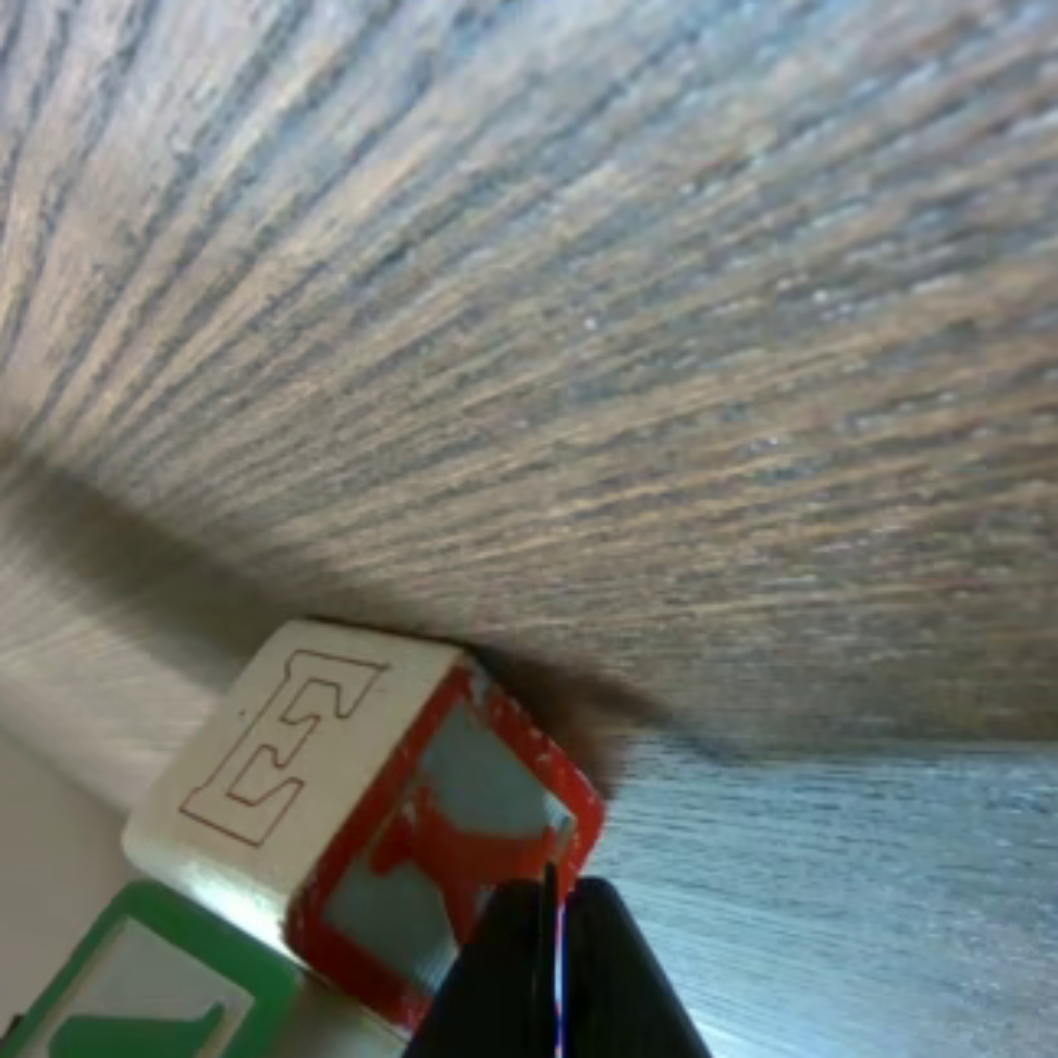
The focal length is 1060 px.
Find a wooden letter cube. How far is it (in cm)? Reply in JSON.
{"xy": [367, 795], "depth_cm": 9.1}
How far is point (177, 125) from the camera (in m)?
0.058
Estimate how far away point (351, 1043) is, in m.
0.090
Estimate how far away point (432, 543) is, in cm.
8.4
